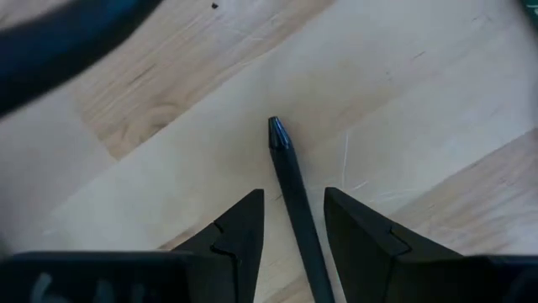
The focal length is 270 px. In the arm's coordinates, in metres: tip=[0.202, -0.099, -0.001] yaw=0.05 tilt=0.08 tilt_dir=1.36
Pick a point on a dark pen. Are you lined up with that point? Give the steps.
Dark pen: pixel (294, 210)
Where the gripper would land: (294, 194)
Error right in the picture ≈ 0.001 m
Error up in the picture ≈ -0.008 m
Picture right, in the arm's axes = (cos(yaw), sin(yaw)) = (cos(0.05), sin(0.05)) = (0.999, 0.050)
Picture up, in the arm's axes = (-sin(yaw), cos(yaw)) = (-0.050, 0.999)
Move = error right * picture right + error up * picture up = 0.001 * (0.999, 0.050) + (-0.008) * (-0.050, 0.999) = (0.001, -0.008) m
Target = tip + move = (0.202, -0.099) + (0.001, -0.008) = (0.203, -0.107) m
Length of the move = sqrt(0.001^2 + (-0.008)^2) = 0.008 m
Lined up (within 0.02 m)? 0.008 < 0.02, so yes
